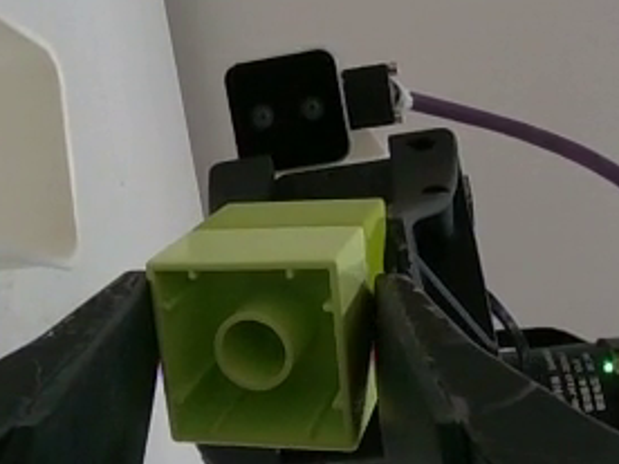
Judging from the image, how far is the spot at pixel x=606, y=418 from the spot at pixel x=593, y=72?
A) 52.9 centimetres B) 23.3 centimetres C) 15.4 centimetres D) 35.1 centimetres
A
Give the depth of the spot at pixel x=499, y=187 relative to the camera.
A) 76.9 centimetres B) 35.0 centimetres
A
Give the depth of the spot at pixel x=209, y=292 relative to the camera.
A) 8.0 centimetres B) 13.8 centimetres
B
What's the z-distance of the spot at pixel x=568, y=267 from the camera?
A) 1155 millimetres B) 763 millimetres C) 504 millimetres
B
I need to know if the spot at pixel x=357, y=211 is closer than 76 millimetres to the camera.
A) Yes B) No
B
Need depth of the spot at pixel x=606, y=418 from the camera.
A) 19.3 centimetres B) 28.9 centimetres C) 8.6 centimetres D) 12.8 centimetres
B
